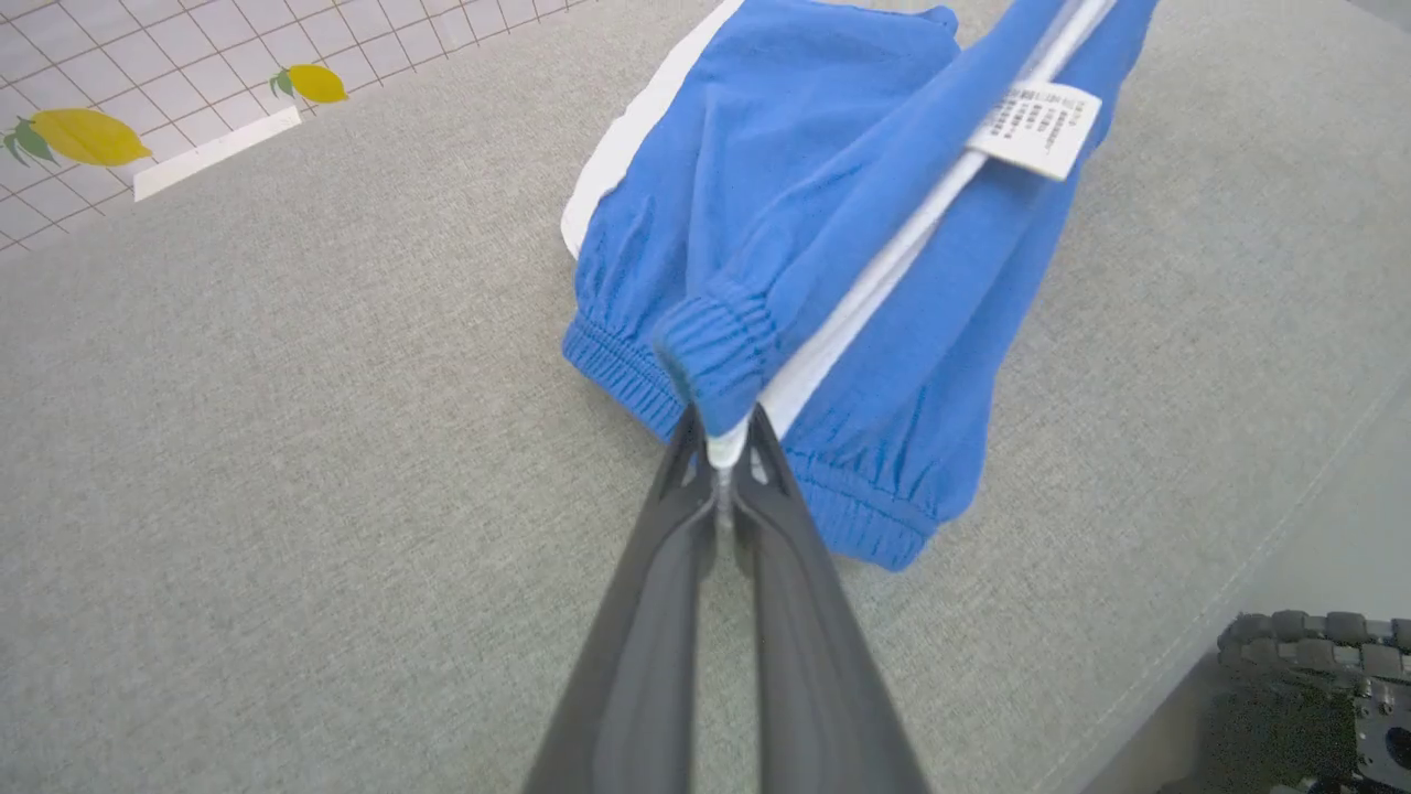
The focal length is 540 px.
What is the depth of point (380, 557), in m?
0.19
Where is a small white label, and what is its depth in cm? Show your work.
Position in the image: (1036, 128)
Edges: (995, 108), (1084, 140)
Size in pixels = √((1084 - 995)² + (140 - 108)²) = 95 px
True size ≈ 2.1 cm
Distance = focal length × true size / size in pixels = 540 × 2.1 / 95 = 11.9 cm
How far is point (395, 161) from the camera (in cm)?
28.9
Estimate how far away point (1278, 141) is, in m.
0.28
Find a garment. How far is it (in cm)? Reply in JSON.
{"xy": [806, 139], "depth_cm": 25.4}
